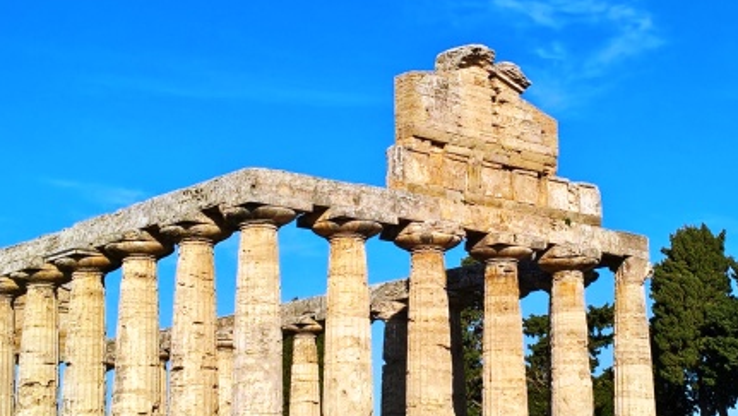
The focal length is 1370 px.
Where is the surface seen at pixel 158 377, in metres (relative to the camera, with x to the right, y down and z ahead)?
(-5.71, 4.62, 37.93)

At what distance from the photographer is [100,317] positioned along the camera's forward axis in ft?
130

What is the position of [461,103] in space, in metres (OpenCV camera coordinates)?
(2.64, -2.96, 38.96)

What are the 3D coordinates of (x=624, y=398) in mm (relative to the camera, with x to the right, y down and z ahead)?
(7600, 5667, 40548)

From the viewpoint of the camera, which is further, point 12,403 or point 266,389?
point 12,403

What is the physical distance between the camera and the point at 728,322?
5135 cm

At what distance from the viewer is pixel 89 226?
3914 centimetres

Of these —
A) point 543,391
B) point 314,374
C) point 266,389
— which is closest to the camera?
point 266,389

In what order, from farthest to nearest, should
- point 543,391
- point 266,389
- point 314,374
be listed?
point 543,391, point 314,374, point 266,389

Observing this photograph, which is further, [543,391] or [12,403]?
[543,391]

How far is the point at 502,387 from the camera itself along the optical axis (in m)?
38.3

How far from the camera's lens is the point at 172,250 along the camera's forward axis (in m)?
38.2

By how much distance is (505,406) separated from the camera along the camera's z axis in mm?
38169

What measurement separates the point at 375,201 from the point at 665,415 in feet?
79.0

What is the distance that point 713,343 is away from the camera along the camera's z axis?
5179cm

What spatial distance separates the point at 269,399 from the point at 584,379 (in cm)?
1037

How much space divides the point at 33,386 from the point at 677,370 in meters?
24.8

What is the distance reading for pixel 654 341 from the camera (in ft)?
177

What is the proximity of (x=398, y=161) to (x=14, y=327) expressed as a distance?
1524cm

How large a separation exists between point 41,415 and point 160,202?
838 cm

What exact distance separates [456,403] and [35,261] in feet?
51.7

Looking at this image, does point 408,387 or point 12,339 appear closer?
point 408,387

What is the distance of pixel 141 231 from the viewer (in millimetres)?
37274
